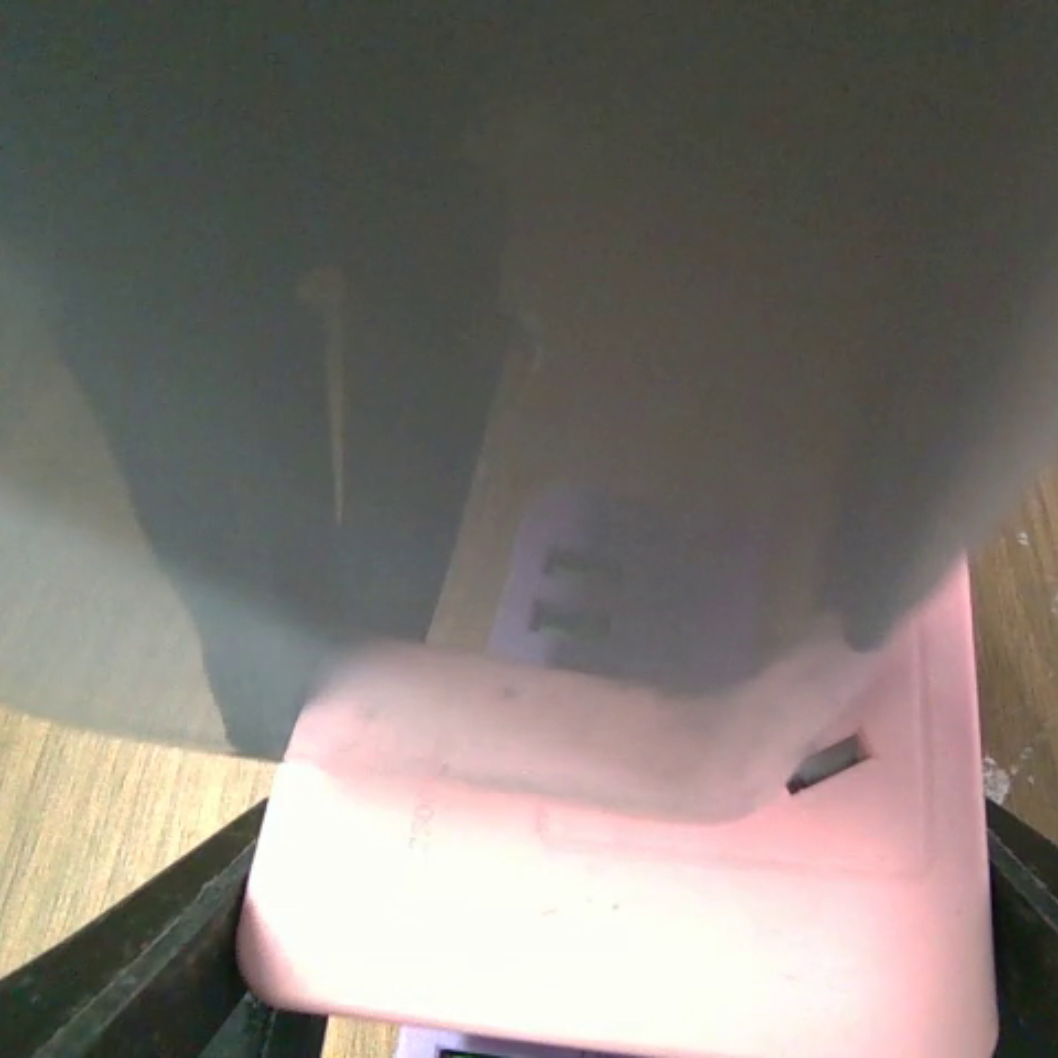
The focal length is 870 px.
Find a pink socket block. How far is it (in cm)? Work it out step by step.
Position in the image: (810, 926)
Edge pixels: (258, 851), (982, 811)
Apparent span = √((982 − 258)² + (851 − 811)²) = 725 px
Real span ≈ 5.9 cm
Depth = focal length × real span ÷ apparent span = 870 × 5.9 ÷ 725 = 7.1 cm
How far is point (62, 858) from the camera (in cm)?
15.3
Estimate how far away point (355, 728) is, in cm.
7.0
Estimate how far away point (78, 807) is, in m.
0.157
